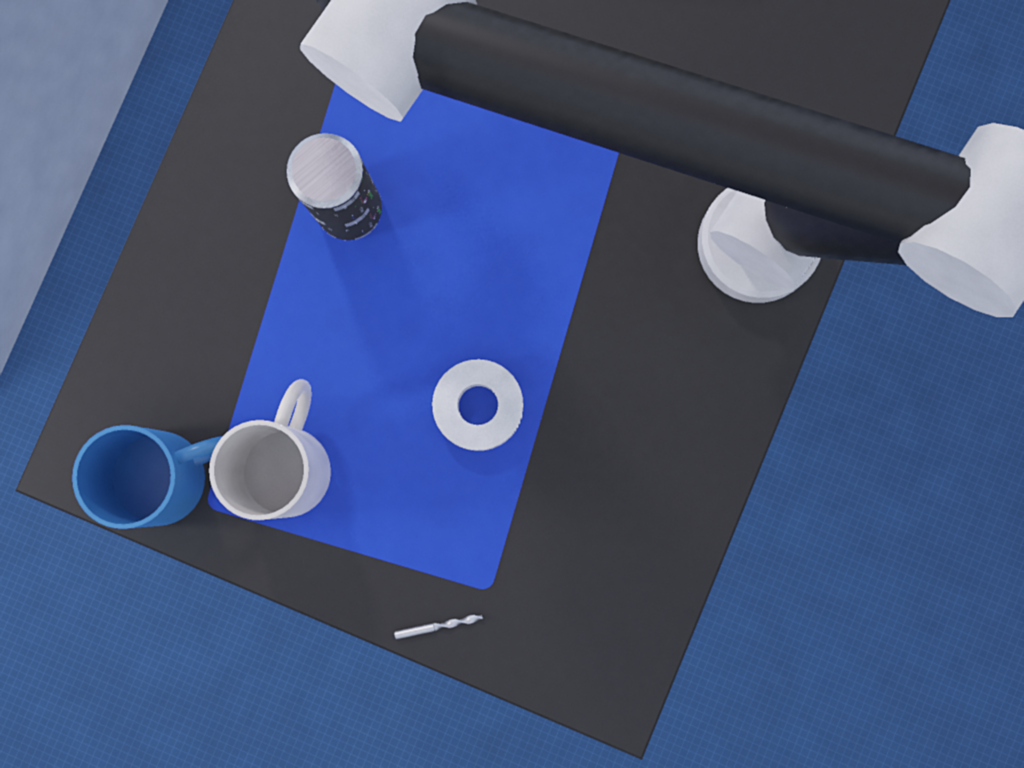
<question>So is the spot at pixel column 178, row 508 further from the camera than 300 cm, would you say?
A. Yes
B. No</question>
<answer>B</answer>
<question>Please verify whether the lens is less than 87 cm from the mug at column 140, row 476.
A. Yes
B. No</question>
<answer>B</answer>
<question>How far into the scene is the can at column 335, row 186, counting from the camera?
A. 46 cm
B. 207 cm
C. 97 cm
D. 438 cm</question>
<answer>C</answer>
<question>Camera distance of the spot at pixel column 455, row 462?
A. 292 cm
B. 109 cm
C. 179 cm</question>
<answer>B</answer>
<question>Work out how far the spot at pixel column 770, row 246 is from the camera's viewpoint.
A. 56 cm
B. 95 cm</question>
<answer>B</answer>
